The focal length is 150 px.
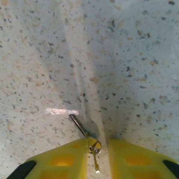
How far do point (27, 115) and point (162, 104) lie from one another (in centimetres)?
8.6

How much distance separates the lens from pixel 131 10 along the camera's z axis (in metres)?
0.06

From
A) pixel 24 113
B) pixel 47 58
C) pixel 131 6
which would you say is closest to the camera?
pixel 131 6

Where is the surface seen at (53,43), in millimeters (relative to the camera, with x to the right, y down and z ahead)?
(-19, -24, 78)

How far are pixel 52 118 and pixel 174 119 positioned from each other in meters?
0.07

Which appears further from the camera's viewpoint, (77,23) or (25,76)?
(25,76)

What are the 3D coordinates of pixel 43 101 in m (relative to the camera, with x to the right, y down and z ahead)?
(-0.029, 0.007, 0.094)

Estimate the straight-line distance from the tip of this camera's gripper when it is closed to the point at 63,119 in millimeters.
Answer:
28

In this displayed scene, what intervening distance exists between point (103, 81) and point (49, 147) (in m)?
0.07

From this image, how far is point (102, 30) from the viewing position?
68mm

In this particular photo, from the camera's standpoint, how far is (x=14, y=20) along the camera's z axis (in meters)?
0.08

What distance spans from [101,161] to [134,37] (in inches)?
3.20

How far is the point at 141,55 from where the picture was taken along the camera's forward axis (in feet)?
0.22

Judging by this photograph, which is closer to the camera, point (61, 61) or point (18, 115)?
point (61, 61)

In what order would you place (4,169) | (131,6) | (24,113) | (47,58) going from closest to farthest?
(131,6)
(47,58)
(24,113)
(4,169)

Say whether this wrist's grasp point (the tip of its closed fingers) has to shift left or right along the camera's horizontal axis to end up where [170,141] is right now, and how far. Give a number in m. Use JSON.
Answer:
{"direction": "right", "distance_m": 0.039}

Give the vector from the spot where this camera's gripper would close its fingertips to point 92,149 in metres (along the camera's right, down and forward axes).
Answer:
(-0.004, 0.003, 0.000)

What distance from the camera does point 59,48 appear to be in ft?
0.26

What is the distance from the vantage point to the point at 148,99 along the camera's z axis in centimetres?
7.4

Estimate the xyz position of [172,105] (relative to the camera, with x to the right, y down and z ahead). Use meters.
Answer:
(0.042, 0.008, 0.071)

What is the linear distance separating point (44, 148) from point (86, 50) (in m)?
0.08

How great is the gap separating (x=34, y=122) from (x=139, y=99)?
72 millimetres

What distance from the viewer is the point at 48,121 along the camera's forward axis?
0.10 m

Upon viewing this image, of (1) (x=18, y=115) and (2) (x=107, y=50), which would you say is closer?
(2) (x=107, y=50)

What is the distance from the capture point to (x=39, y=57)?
8.3cm

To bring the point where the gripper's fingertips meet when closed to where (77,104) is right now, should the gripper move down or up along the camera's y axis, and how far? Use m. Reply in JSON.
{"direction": "up", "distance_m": 0.027}

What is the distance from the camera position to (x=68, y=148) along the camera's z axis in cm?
7.5
